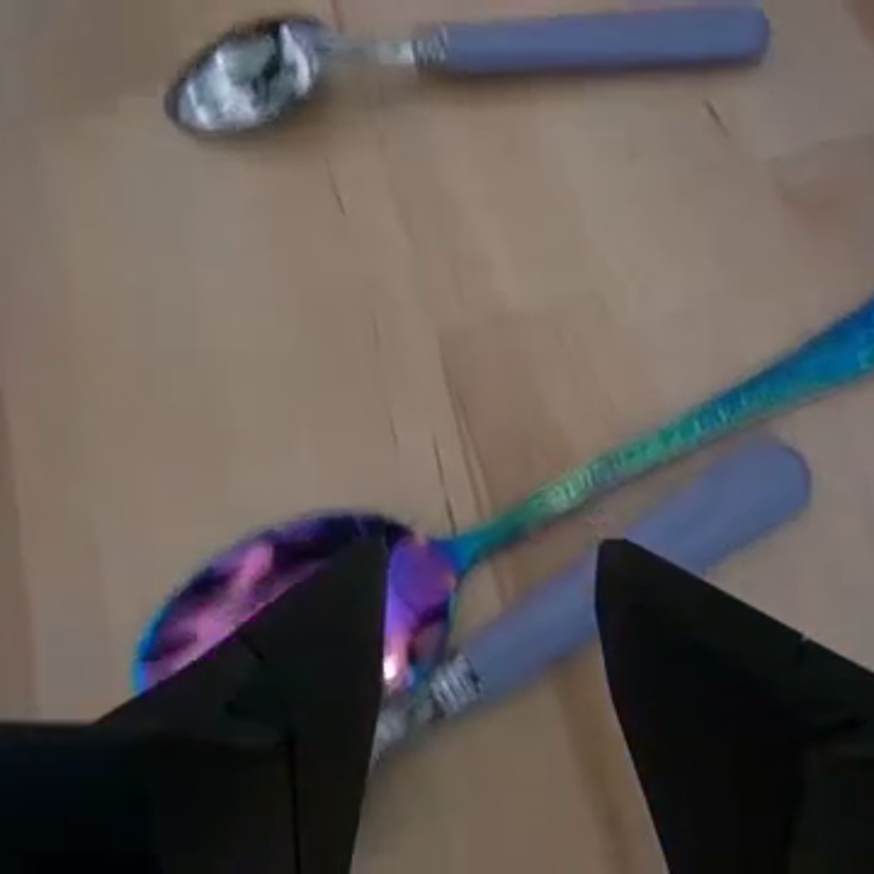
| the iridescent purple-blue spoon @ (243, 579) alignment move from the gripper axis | left by 48 mm, then down by 22 mm |
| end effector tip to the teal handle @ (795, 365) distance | 111 mm |
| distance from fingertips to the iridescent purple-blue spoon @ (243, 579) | 66 mm |
